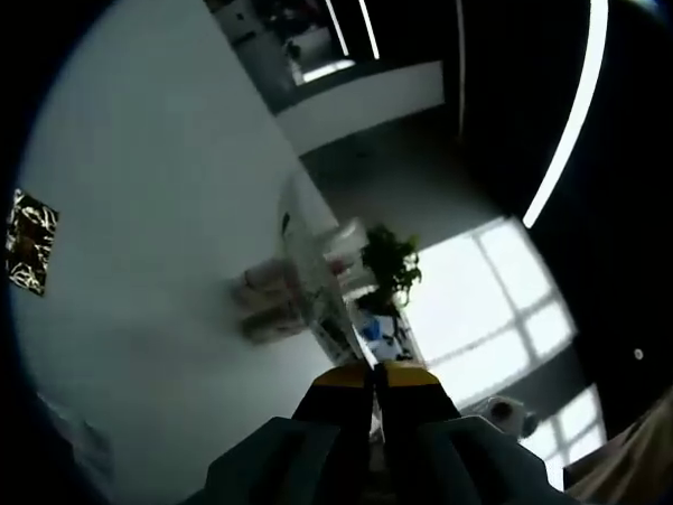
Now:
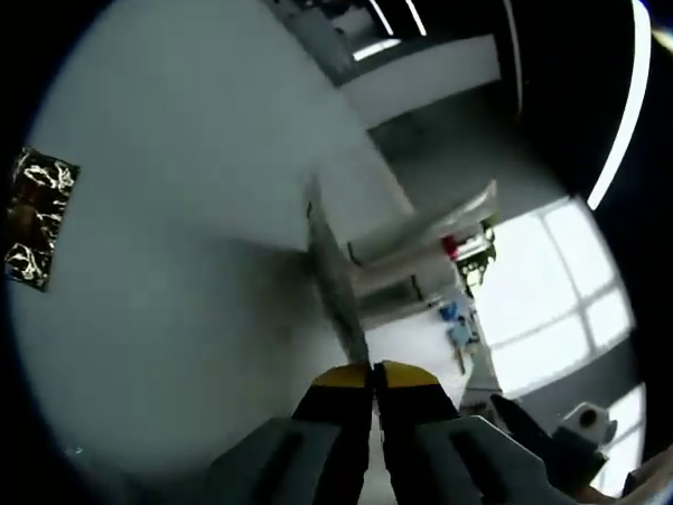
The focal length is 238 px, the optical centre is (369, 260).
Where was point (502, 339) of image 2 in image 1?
[439, 355]
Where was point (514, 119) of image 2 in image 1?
[453, 143]
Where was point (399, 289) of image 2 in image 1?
[281, 309]
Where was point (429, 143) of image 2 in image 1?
[367, 167]
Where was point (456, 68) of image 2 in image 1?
[400, 94]
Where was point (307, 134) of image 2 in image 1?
[228, 171]
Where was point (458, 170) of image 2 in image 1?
[393, 194]
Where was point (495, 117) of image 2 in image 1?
[435, 141]
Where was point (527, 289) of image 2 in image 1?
[462, 306]
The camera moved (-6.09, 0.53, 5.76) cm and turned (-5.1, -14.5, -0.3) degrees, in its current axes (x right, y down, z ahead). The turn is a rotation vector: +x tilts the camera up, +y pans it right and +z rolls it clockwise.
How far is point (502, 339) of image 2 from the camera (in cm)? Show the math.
In image 1: (439, 355)
Lens distortion: too large to triangulate
Depth by eye ~ 194.3 cm
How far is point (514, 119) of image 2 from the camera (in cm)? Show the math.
In image 1: (453, 143)
Lens distortion: too large to triangulate
Depth by eye ~ 234.6 cm
